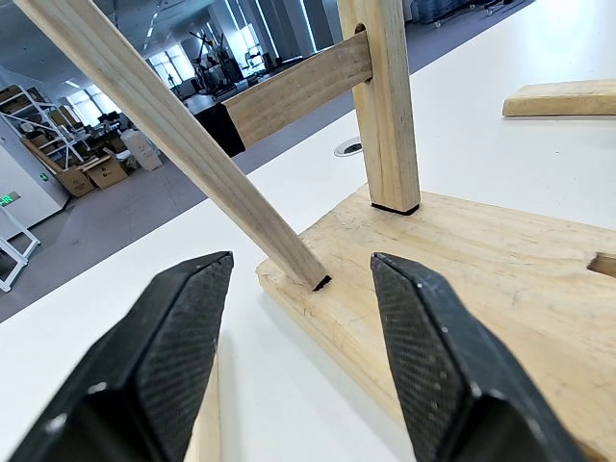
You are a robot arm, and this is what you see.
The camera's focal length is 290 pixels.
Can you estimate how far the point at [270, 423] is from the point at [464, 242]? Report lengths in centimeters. They're about 15.3 centimeters apart.
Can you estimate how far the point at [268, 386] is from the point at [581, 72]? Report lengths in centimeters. They're about 47.4 centimeters apart.
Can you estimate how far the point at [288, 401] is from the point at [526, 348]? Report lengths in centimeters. They're about 12.2 centimeters apart.
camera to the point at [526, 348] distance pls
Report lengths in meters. Close to 0.119 meters.
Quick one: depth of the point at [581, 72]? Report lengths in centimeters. The point at [581, 72] sits about 33.3 centimeters away.
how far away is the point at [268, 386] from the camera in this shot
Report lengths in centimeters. The point at [268, 386] sits about 18.0 centimeters away.
